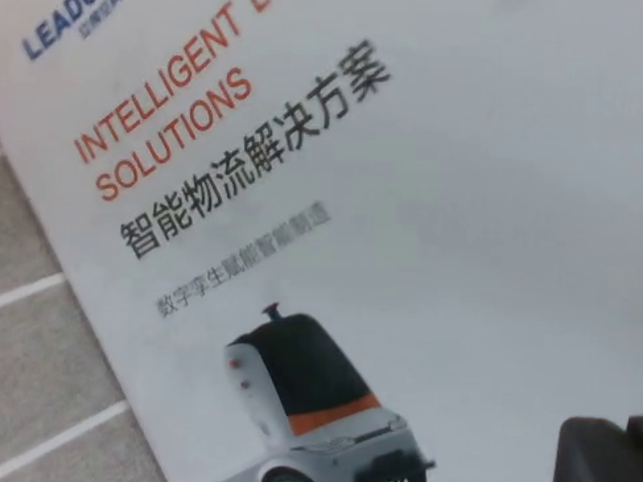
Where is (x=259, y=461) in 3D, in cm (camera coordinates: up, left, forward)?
(-6.3, 1.8, 22.5)

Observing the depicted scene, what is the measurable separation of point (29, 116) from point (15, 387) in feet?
0.264

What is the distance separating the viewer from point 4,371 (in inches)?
8.33

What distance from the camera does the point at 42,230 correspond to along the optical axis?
0.232m

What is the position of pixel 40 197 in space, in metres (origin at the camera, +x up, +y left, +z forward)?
(0.013, 0.082, 0.232)

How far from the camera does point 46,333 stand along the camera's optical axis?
22.1 cm

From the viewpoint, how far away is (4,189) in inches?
9.10

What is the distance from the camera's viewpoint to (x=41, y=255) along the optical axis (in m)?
0.229

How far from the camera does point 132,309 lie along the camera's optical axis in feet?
0.755

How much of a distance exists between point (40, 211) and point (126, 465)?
0.077m

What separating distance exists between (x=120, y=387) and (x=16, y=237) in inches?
2.07

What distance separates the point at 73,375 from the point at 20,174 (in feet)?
0.201

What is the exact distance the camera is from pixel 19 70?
23.9cm

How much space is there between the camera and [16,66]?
23.9 cm

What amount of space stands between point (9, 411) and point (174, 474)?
0.048 metres

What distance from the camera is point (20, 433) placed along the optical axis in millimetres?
208

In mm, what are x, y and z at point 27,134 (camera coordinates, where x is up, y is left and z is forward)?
(32, 87, 236)
